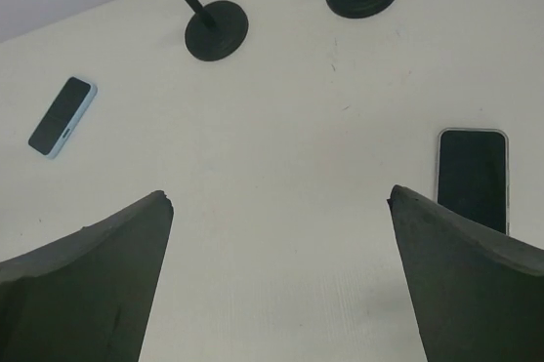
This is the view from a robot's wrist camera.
> How far in front of the tool tip does the dark phone sit along the gripper's axis, ignoring sideways offset?
A) 17.0 cm B) 11.8 cm
A
> How far must I translate sideways so my jaws align with the dark phone?
A) 21.7 cm to the right B) 21.7 cm to the left
A
